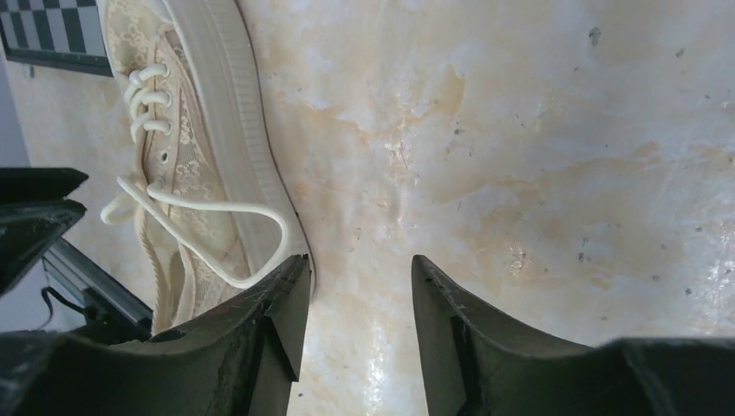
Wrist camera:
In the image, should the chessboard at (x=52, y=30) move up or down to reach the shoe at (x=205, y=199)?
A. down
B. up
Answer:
A.
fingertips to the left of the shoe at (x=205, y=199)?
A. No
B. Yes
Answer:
A.
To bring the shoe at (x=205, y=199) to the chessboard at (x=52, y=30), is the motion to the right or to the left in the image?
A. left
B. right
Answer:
A.
